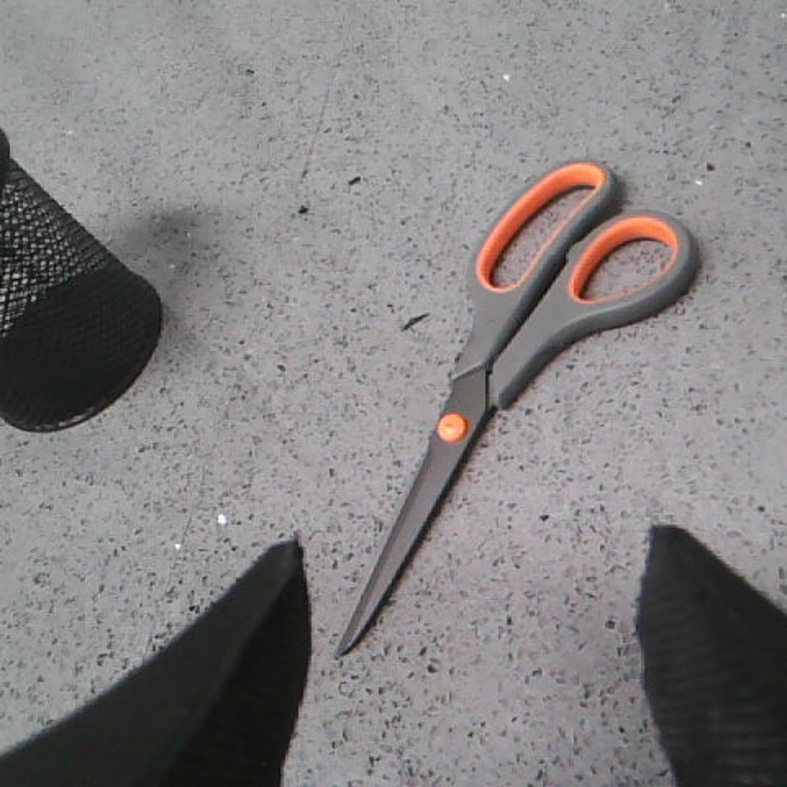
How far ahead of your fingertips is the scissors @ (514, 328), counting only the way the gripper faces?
7.0 in

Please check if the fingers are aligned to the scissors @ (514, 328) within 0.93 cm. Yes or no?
no

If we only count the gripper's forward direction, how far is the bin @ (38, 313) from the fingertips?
7.7 in

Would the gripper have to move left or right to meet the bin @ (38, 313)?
left

